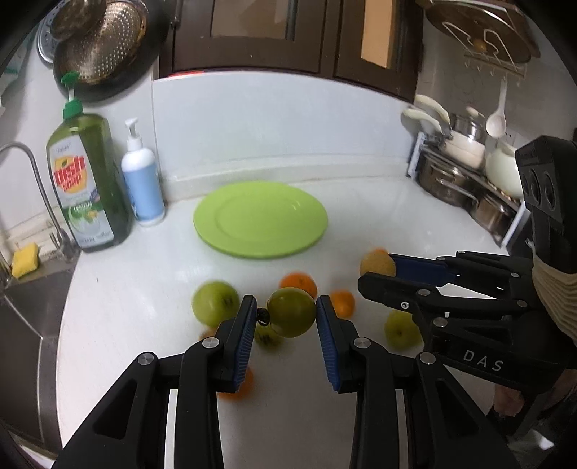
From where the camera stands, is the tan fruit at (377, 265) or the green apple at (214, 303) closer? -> the tan fruit
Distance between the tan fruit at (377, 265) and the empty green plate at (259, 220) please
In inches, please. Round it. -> approx. 10 inches
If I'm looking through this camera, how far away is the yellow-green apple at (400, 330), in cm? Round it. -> approx. 19 centimetres
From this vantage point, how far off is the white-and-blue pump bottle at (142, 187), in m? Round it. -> approx. 0.29 metres
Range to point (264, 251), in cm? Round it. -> approx. 29 centimetres
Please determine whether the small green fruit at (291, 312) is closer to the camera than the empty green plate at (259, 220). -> yes
